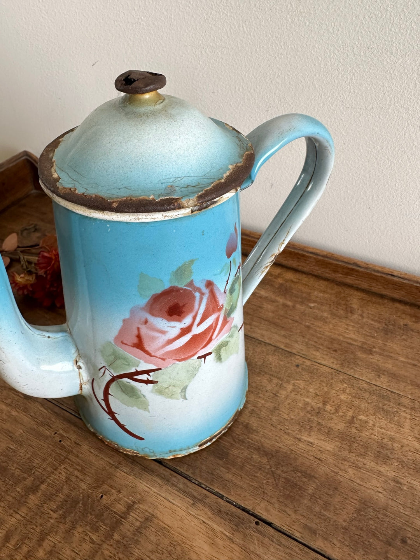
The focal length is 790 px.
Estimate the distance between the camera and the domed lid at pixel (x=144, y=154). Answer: 38.8 cm
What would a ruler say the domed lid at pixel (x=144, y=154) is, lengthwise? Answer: 10.5 cm
